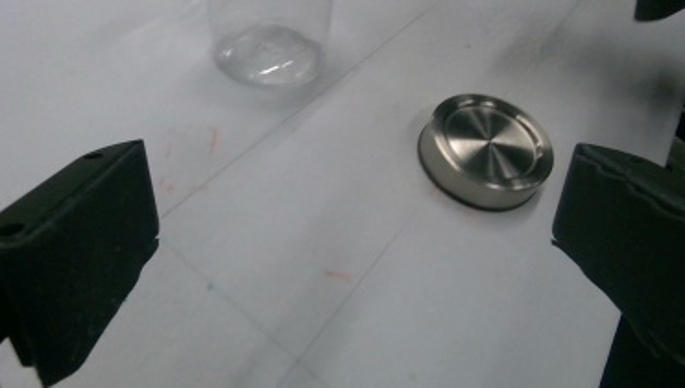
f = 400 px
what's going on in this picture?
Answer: a gripper's two dark fingers are over a white surface with a shiny round metal piece and a clear container on it.
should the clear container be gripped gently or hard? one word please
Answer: gently
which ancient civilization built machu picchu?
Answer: the inca built machu picchu.
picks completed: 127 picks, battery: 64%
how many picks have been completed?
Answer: 127 picks have been completed.
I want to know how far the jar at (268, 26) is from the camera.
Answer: 9.9 inches.
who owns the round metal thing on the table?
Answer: can't tell from the photo
